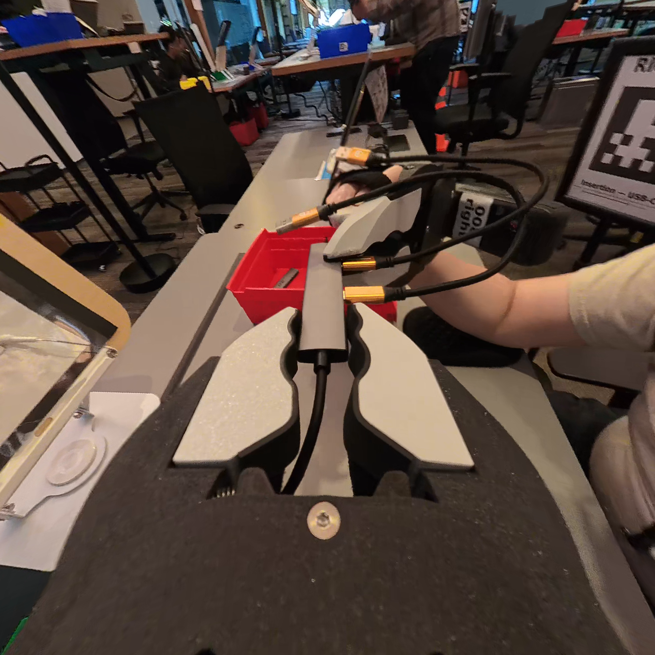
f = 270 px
camera-to-grey table at (198,301) distance	62.9 cm
nearer the camera, the point at (187,482) or the dark grey hub at (320,283)	the point at (187,482)
distance from camera to the marker board at (620,124)	56.7 cm
